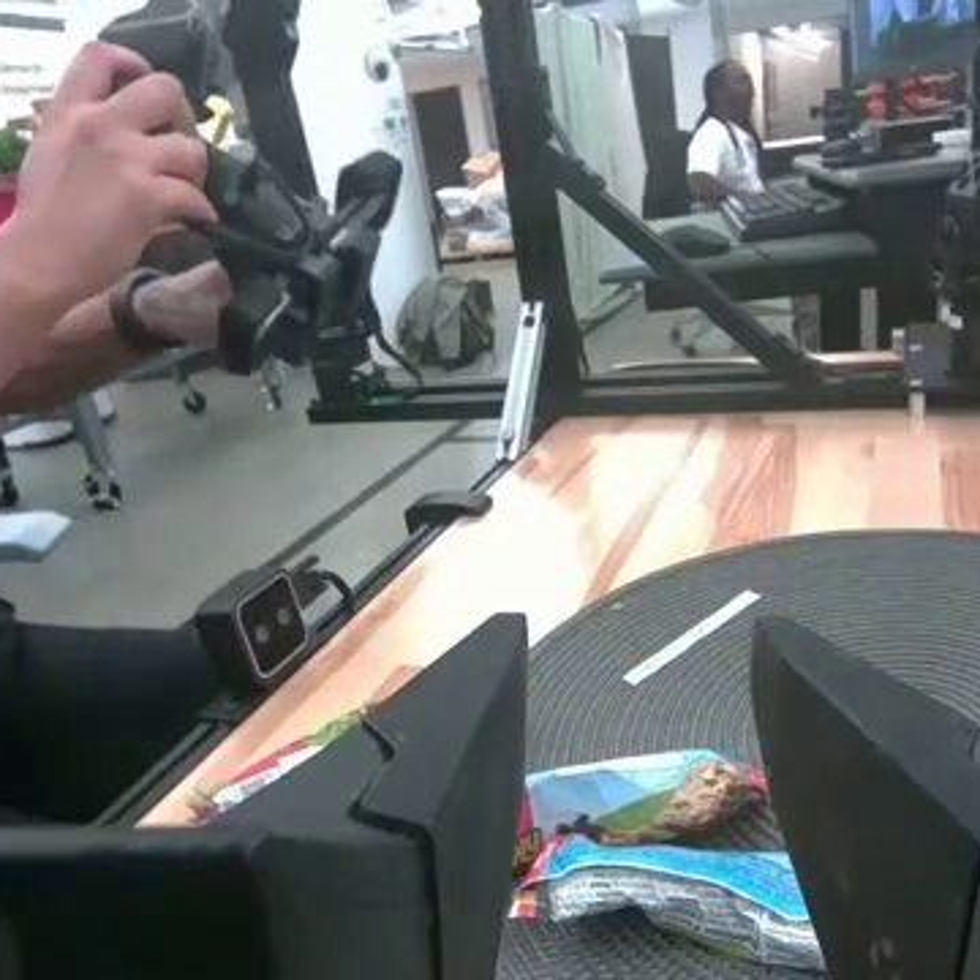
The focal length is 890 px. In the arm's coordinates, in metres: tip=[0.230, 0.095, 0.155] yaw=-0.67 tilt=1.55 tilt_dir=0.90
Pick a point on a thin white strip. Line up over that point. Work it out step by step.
Thin white strip: at (703, 627)
Where the gripper would land: below the image
Error right in the image ≈ 0.045 m
Error up in the image ≈ 0.294 m
Image right, in the arm's axes = (cos(yaw), sin(yaw)) = (cos(-0.67), sin(-0.67)) = (0.784, -0.621)
Image up, in the arm's axes = (-sin(yaw), cos(yaw)) = (0.621, 0.784)
Move = error right × image right + error up × image up = 0.045 × (0.784, -0.621) + 0.294 × (0.621, 0.784) = (0.218, 0.203) m
Target = tip + move = (0.230, 0.095) + (0.218, 0.203) = (0.448, 0.298) m
Length of the move = √(0.218² + 0.203²) = 0.298 m
Lined up already (within 0.02 m)? 0.298 ≥ 0.02, so no
